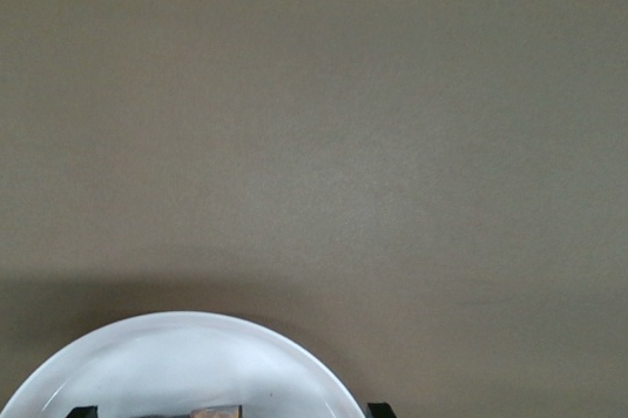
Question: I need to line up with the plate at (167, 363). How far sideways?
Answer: I'd say 0.033 m to the left.

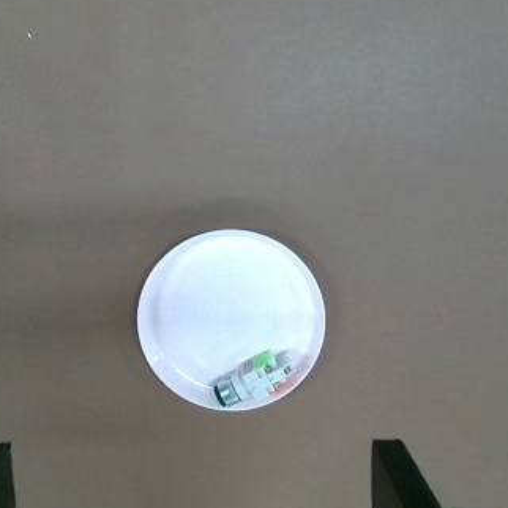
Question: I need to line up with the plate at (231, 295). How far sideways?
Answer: I'd say 0.014 m to the right.

